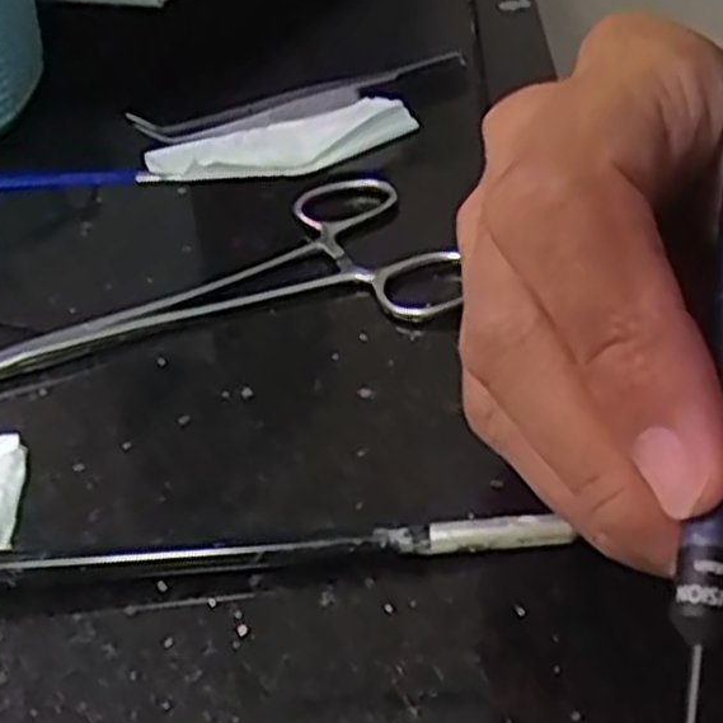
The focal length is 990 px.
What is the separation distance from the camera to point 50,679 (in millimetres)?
174

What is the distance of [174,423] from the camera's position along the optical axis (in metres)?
0.228

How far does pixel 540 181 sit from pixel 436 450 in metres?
0.092

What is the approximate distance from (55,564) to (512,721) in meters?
0.089

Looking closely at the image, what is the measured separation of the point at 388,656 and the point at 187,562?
0.043 meters

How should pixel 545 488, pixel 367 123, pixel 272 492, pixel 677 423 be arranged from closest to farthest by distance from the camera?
1. pixel 677 423
2. pixel 545 488
3. pixel 272 492
4. pixel 367 123

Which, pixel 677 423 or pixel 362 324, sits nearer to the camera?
pixel 677 423

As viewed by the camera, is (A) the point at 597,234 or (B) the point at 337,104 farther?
(B) the point at 337,104

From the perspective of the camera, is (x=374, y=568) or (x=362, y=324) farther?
(x=362, y=324)

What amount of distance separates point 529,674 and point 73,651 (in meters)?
0.080

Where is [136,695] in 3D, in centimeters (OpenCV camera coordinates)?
(-3.8, 5.7, 16.9)

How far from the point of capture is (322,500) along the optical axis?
7.98 inches

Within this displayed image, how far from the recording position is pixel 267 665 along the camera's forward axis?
0.171m

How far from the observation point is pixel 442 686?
163 millimetres

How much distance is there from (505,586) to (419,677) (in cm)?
2.5

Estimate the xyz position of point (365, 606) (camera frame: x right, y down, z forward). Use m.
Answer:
(0.001, 0.044, 0.179)

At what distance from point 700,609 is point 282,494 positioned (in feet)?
0.338

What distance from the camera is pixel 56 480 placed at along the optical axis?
8.47 inches

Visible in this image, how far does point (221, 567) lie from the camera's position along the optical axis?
0.615 ft

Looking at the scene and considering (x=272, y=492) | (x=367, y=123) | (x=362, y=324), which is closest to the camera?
(x=272, y=492)

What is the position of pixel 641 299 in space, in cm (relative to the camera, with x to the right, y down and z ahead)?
(3.5, -0.8, 12.3)

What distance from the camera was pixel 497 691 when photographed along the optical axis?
0.161m

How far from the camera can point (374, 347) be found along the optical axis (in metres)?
0.244
